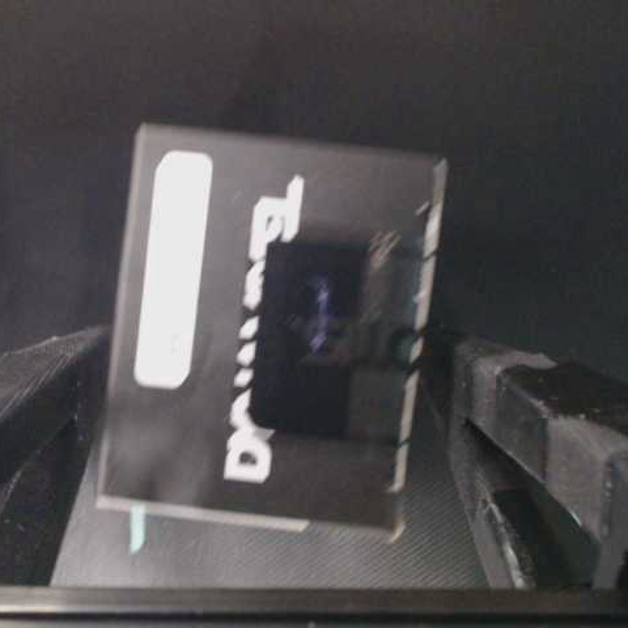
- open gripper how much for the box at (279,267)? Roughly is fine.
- Probably around 2 inches.
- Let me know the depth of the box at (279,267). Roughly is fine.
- Estimated at 5 inches.
